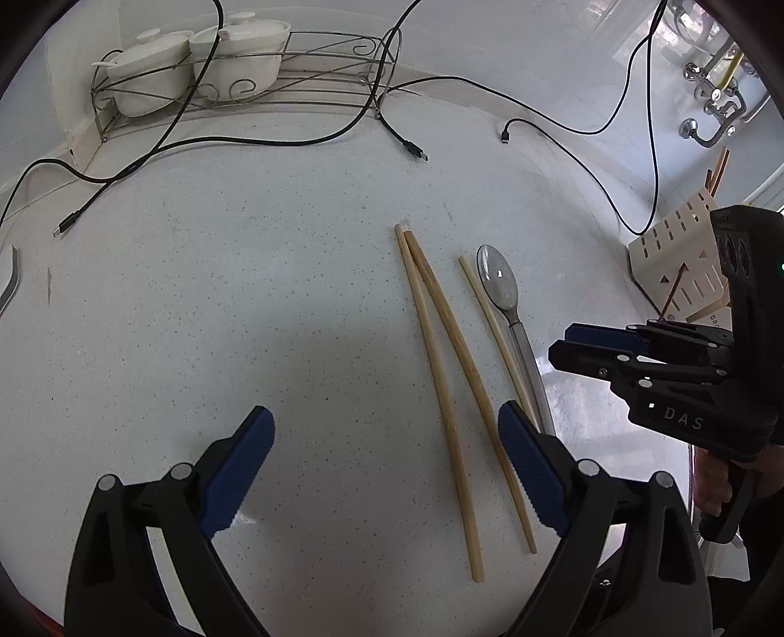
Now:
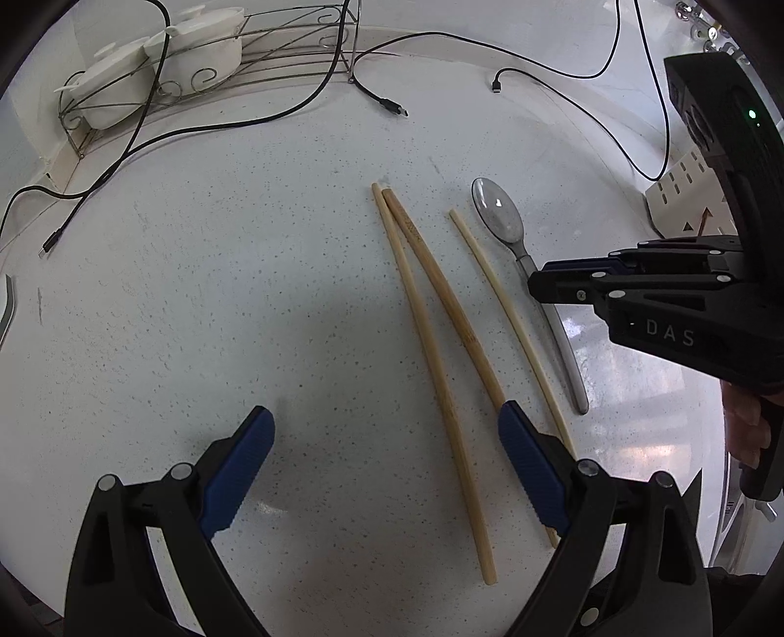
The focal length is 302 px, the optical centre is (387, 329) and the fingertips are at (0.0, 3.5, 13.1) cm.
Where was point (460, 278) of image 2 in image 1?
[465, 317]
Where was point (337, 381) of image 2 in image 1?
[359, 397]
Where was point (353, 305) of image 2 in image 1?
[376, 332]
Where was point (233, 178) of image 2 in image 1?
[267, 197]
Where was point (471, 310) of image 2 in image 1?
[472, 345]
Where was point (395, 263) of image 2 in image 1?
[412, 299]
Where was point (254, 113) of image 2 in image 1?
[286, 135]
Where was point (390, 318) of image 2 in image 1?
[406, 347]
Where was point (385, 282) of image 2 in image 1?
[403, 315]
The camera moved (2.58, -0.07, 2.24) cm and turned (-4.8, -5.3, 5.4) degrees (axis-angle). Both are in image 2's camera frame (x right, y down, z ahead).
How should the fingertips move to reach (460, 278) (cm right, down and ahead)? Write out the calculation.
In image 1: (465, 317)
Lens distortion: small
With the camera's turn undone = (465, 317) rotated by (4.8, 5.3, -5.4) degrees = (494, 282)
Parallax in x = 494 - 460 = 34 px
Pixels from centre = 494 - 387 = 107 px
Depth = (focal length * move right - pixels from centre * move ahead) / parallax = (302 * 2.58 - 107 * 2.24) / 34 = (779.16 - 239.68) / 34 = 539.48 / 34 = 15.9 cm
Right of the camera: about 4.0 cm
Down from the camera: about -2.8 cm
From the fingertips = (right, down, depth) - fingertips = (4.0, -2.8, 15.9) - (0.0, 3.5, 13.1) = (4.0, -6.3, 2.8) cm
Between the fingers? no
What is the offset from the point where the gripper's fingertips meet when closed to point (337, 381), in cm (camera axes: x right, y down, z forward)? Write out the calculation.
In image 1: (359, 397)
Lens distortion: small
With the camera's turn undone = (359, 397) rotated by (4.8, 5.3, -5.4) degrees = (392, 372)
Parallax in x = 392 - 337 = 55 px
Pixels from centre = 392 - 387 = 5 px
Depth = (focal length * move right - pixels from centre * move ahead) / parallax = (302 * 2.58 - 5 * 2.24) / 55 = (779.16 - 11.2) / 55 = 767.96 / 55 = 14.0 cm
Right of the camera = (x - centre x) * depth / focal length = (337 - 387) * 14.0 / 302 = -2.3 cm
Down from the camera = (y - centre y) * depth / focal length = (381 - 329) * 14.0 / 302 = 2.4 cm
From the fingertips = (right, down, depth) - fingertips = (-2.3, 2.4, 14.0) - (0.0, 3.5, 13.1) = (-2.3, -1.1, 0.9) cm
Between the fingers? maybe
